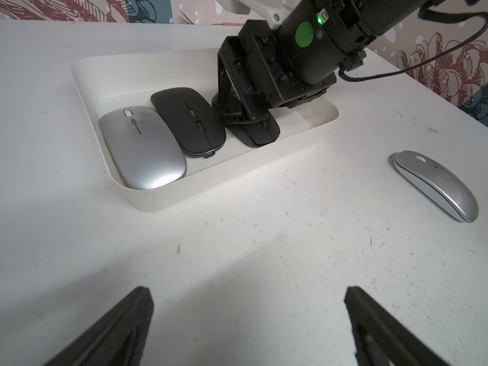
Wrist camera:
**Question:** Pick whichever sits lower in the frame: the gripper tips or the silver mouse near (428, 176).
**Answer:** the gripper tips

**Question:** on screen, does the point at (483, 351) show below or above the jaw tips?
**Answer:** below

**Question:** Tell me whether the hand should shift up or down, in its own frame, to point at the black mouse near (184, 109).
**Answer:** up

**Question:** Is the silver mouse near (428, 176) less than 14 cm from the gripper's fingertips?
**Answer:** no

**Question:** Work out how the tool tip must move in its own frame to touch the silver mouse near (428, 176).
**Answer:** 23.5 cm to the right; 3.0 cm down; 17.9 cm forward

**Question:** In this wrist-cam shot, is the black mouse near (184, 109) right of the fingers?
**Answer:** no

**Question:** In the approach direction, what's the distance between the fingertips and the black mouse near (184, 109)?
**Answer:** 17.7 cm

